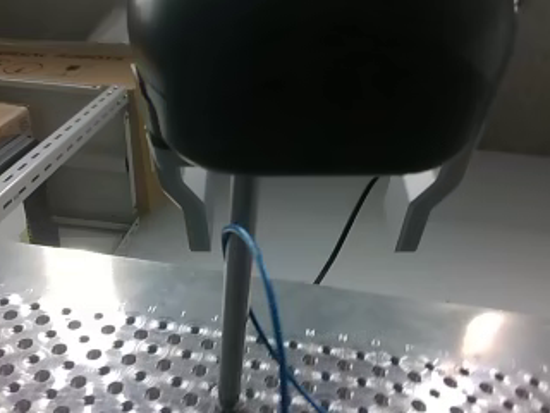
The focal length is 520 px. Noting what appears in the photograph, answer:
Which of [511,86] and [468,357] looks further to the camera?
[511,86]

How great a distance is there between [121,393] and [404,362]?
161mm

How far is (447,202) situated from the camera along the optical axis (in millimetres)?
1984

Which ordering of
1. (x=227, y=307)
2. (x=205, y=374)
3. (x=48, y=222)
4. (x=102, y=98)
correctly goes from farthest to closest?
(x=102, y=98) > (x=48, y=222) > (x=205, y=374) > (x=227, y=307)

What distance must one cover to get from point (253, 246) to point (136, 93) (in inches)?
53.04

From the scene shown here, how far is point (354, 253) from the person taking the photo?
5.360ft

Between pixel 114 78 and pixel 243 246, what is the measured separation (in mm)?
1408

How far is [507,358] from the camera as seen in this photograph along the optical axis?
317mm

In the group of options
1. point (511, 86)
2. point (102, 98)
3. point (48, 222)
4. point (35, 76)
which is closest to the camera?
point (48, 222)

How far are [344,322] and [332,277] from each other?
3.936ft

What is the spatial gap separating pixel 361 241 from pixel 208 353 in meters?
1.435

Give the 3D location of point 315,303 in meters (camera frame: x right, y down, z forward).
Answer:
(0.027, 0.064, 0.344)

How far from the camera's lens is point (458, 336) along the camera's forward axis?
0.330 metres

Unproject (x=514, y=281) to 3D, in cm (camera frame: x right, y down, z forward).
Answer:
(71.5, 22.4, 157.6)

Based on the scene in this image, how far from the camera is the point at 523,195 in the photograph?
2.083 m

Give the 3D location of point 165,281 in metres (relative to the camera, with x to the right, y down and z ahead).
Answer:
(-0.074, 0.051, 0.351)

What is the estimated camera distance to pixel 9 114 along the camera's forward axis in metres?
1.336

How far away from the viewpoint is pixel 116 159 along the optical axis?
60.42 inches

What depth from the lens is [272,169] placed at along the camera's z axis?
0.089 meters

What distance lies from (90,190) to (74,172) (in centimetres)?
6.8

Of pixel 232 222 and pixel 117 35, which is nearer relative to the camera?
pixel 232 222

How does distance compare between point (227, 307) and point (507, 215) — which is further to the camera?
point (507, 215)

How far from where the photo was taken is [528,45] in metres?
2.241
